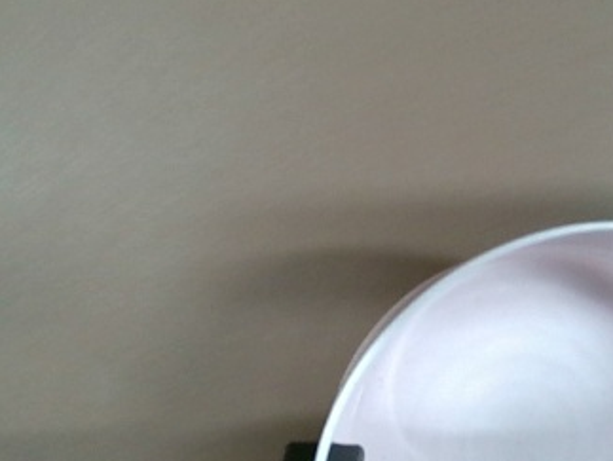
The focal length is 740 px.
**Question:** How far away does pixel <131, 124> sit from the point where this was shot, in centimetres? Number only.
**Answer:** 20.7

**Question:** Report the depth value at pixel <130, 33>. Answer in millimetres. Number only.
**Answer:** 206

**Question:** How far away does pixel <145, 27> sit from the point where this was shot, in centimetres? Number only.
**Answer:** 20.6

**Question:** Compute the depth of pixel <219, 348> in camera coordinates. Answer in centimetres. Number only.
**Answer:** 20.9

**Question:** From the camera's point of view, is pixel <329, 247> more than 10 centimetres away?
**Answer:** yes

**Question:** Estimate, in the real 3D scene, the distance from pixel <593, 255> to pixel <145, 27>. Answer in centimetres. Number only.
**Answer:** 13.2

